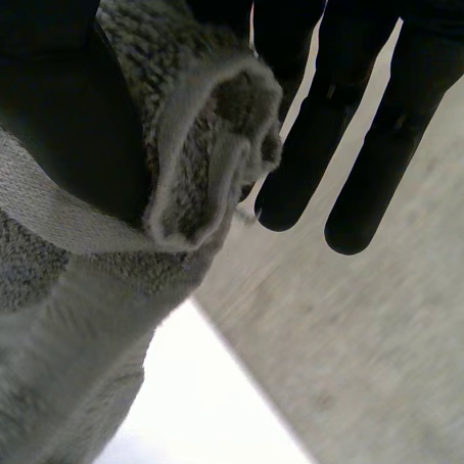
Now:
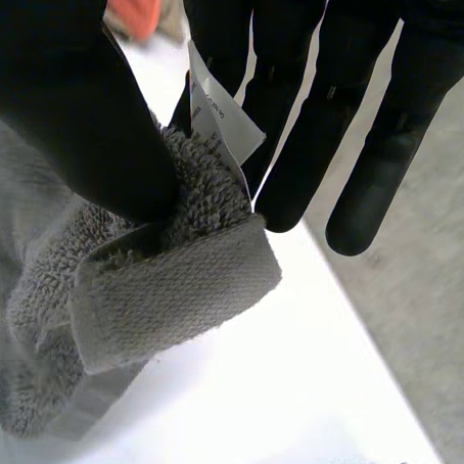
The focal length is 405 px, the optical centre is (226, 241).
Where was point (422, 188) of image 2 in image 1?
[351, 320]
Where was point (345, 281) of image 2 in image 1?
[298, 430]
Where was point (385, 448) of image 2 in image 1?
out of view
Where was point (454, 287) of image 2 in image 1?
[408, 421]
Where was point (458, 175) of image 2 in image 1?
[381, 303]
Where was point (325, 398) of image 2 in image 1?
out of view
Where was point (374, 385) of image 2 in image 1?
out of view
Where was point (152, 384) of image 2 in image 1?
out of view
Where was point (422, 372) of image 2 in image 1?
out of view
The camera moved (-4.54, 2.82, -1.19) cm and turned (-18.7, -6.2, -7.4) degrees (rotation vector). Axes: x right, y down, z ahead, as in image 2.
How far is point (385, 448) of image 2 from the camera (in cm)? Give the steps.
Match in image 1: out of view, so can't triangulate
Depth by eye ≈ 49.9 cm
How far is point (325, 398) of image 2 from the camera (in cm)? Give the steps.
Match in image 1: out of view, so can't triangulate
Depth by eye ≈ 46.4 cm
